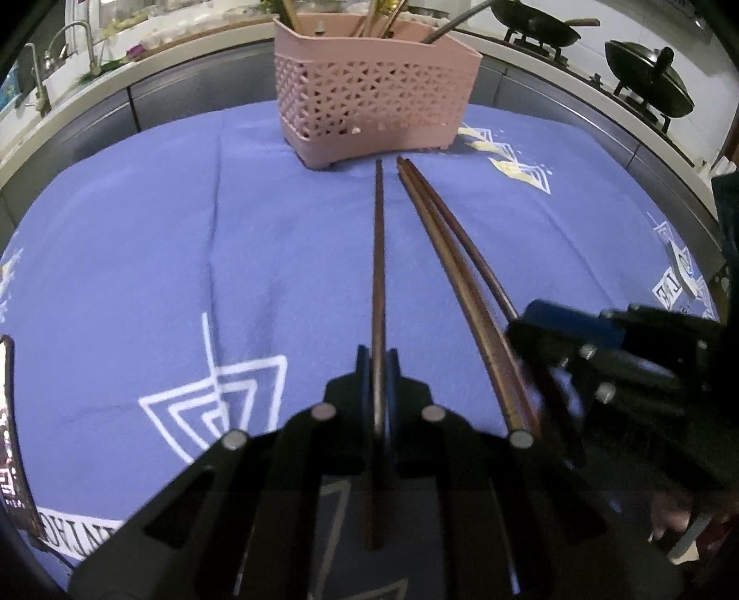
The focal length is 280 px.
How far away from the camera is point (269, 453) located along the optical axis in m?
0.07

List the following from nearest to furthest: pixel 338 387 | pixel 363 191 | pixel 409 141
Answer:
1. pixel 338 387
2. pixel 363 191
3. pixel 409 141

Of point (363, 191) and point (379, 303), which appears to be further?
point (363, 191)

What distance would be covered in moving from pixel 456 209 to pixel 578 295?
111 millimetres

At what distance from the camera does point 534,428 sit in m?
0.11

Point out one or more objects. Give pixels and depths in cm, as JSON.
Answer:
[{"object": "blue cloth", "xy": [139, 240], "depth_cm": 14.7}, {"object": "pink lattice utensil basket", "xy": [374, 93], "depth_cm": 16.7}]

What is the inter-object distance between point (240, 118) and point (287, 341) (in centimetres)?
28.2

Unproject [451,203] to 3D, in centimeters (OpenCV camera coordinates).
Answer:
(5.7, -6.6, 19.8)

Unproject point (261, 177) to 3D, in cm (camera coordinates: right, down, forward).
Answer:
(-8.4, -8.7, 19.1)

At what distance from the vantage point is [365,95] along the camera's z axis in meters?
0.17

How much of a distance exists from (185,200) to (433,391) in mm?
208

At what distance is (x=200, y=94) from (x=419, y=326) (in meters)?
0.65

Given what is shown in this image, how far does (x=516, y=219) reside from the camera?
20.0cm

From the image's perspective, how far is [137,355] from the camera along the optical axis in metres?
0.11

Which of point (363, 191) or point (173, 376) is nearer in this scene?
point (173, 376)

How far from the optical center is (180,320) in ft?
0.41

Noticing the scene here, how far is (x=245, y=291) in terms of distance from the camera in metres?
0.14

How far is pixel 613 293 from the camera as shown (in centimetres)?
17.3
